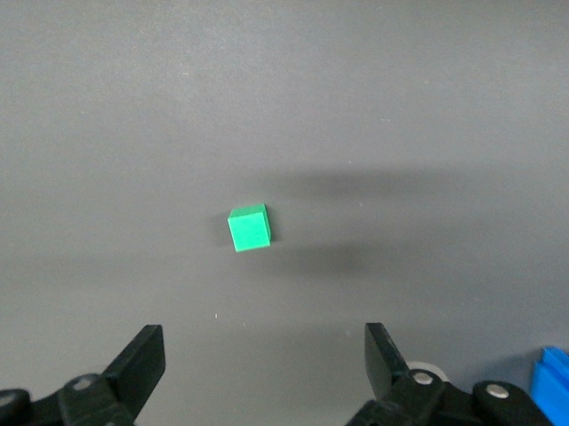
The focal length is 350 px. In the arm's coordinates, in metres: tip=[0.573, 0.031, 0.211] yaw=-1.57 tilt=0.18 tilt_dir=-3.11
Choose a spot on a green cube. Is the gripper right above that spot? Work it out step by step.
Green cube: pixel (250, 228)
Going straight down, the gripper lands at: (276, 221)
Error right in the image ≈ -0.025 m
Error up in the image ≈ 0.002 m
Image right, in the arm's axes = (cos(yaw), sin(yaw)) = (cos(-1.57), sin(-1.57)) = (0.001, -1.000)
Image up, in the arm's axes = (-sin(yaw), cos(yaw)) = (1.000, 0.001)
Move = error right × image right + error up × image up = -0.025 × (0.001, -1.000) + 0.002 × (1.000, 0.001) = (0.002, 0.025) m
New position = tip + move = (0.573, 0.031) + (0.002, 0.025) = (0.575, 0.056) m
Distance to move = √(0.002² + 0.025²) = 0.025 m
Lined up (within 0.02 m)? 0.025 ≥ 0.02, so no
